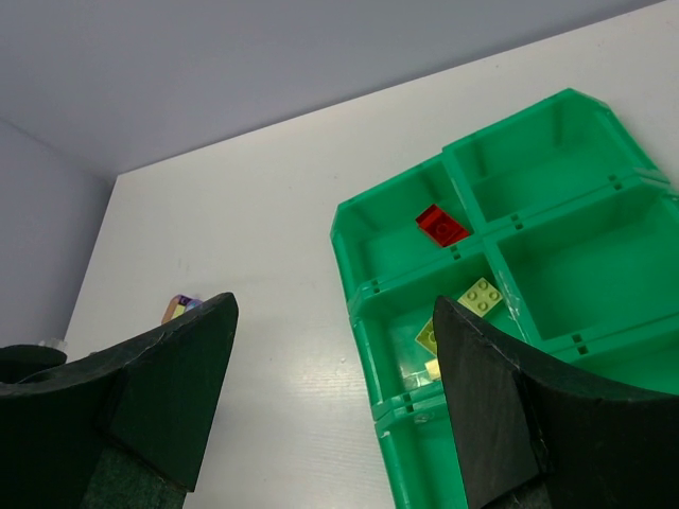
[INFO] sideways offset of the green tray at [569, 212] from fingertips (centimetres): 20.2 to the right
